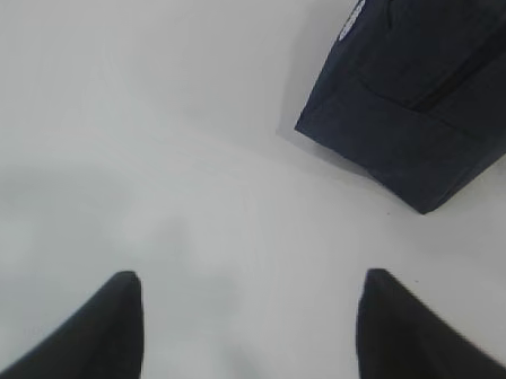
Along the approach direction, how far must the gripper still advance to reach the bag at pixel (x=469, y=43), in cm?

The bag at pixel (x=469, y=43) is 20 centimeters ahead.

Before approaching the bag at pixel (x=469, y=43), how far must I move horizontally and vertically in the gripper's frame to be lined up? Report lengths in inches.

Shift 5 inches to the right and 1 inch up.

